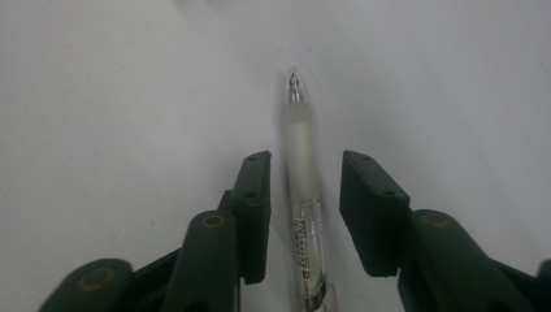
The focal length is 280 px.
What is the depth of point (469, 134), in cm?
13.4
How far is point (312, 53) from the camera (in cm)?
12.7
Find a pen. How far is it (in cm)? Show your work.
Location: (319, 298)
Edge pixels: (289, 192), (319, 188)
Span in the image = √((319 − 289)² + (192 − 188)²) = 30 px
True span ≈ 1.2 cm
Depth = focal length × true span / span in the image = 280 × 1.2 / 30 = 11.2 cm
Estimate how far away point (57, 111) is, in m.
0.11
